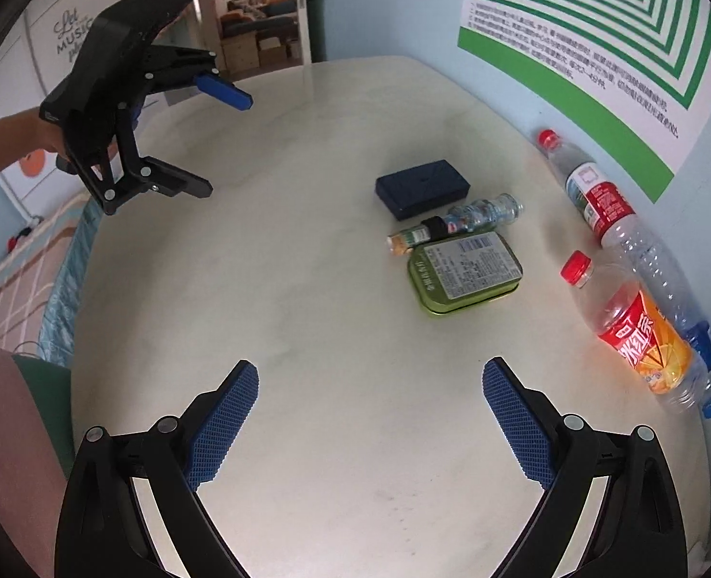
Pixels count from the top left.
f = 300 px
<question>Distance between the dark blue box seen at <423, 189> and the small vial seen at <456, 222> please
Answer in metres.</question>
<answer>Best guess: 0.056 metres.</answer>
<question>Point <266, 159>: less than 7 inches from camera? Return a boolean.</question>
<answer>false</answer>
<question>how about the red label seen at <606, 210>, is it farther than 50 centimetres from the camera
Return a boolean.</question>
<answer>false</answer>
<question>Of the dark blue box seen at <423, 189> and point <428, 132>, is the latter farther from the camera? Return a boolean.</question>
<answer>true</answer>
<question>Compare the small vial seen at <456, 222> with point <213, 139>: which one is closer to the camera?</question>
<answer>Pretty sure it's the small vial seen at <456, 222>.</answer>
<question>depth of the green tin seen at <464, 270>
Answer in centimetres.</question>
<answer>Approximately 21.9 centimetres.</answer>
